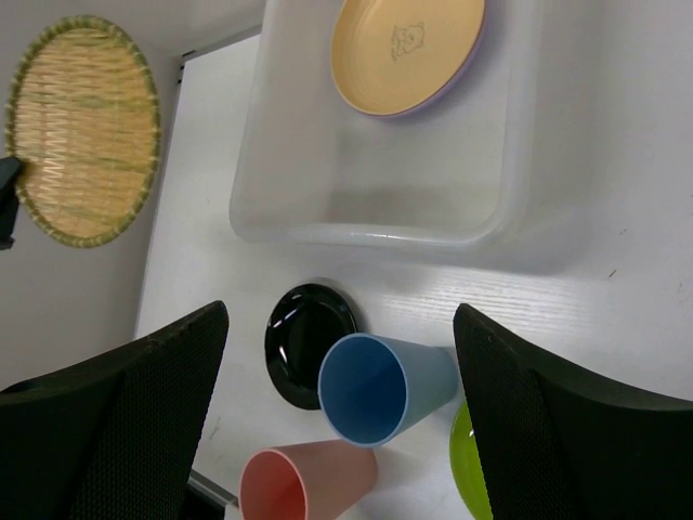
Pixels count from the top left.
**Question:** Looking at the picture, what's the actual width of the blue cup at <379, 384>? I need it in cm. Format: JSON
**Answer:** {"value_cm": 11.2}

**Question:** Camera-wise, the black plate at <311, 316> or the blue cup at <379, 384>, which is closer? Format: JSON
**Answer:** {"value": "blue cup"}

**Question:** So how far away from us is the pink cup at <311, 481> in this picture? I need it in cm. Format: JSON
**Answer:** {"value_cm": 35.9}

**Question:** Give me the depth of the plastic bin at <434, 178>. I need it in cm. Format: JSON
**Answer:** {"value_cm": 46.3}

